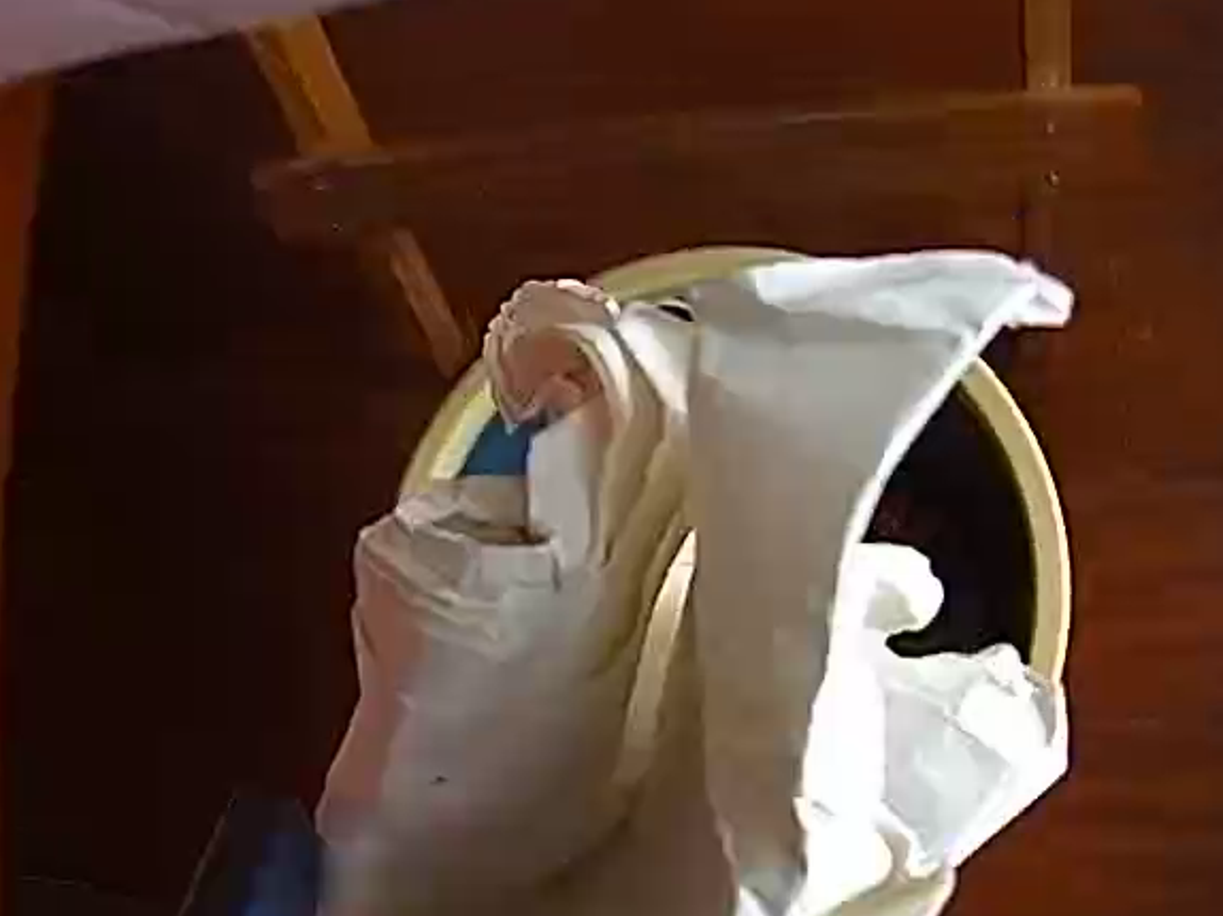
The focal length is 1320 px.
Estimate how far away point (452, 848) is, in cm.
10.2
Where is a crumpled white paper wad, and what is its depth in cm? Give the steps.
Position in the image: (678, 708)
Edge pixels: (355, 605), (1067, 713)
Size in pixels = sqrt((1067 - 355)^2 + (713 - 605)^2) = 720 px
Actual size ≈ 5.5 cm
Distance = focal length * actual size / size in pixels = 1320 * 5.5 / 720 = 10.1 cm
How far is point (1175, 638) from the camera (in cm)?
61.4
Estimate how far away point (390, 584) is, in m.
0.097
